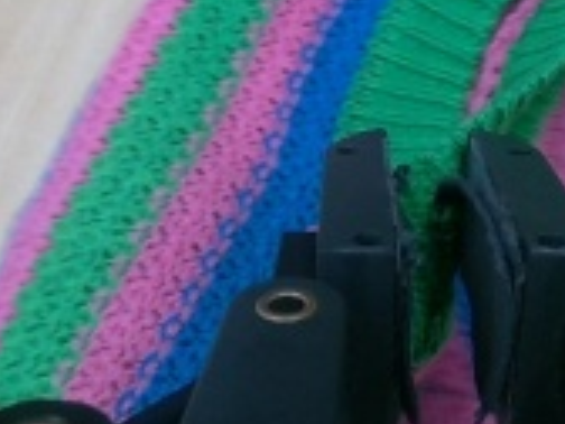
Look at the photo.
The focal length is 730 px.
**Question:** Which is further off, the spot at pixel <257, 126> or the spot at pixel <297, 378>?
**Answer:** The spot at pixel <257, 126>

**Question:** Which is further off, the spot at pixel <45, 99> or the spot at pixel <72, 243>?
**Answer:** The spot at pixel <45, 99>

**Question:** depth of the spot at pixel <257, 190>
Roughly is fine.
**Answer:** Approx. 16 centimetres

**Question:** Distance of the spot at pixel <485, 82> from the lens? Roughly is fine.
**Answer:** Approx. 15 centimetres

